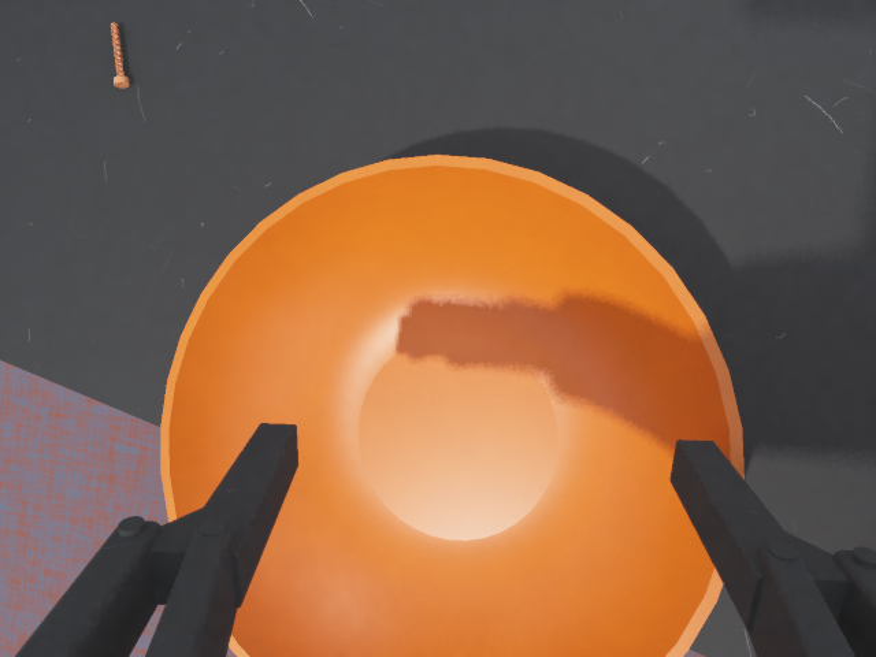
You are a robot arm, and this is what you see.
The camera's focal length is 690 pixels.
How far should you strafe to line up with the bowl at x=456, y=419? Answer in a sentence.
My estimate is 7mm left.
Is the bolt at x=119, y=77 found on the right side of the jaws from the camera's view?
No
gripper has to go left to reach the surface at x=356, y=304?
Yes
How far is the fingertip position from the surface at x=101, y=274? Answer in a sentence.
It's 184mm.
